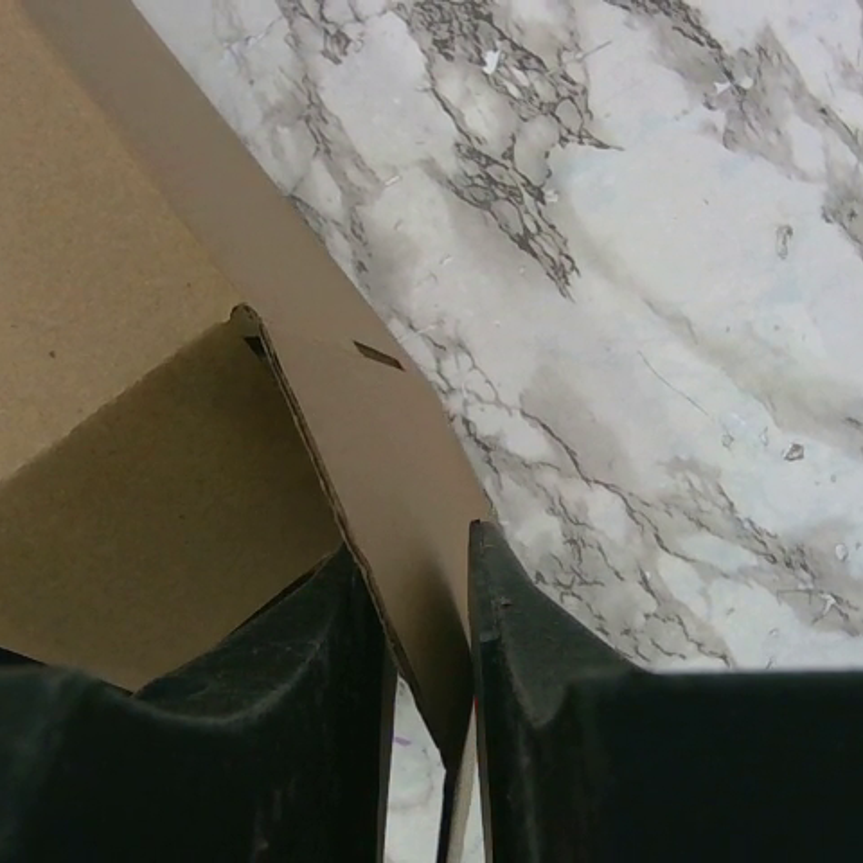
<question>Must the jaws be moved left so they line up with the cardboard at pixel 88,405?
[1] Yes
[2] No</question>
<answer>[1] Yes</answer>
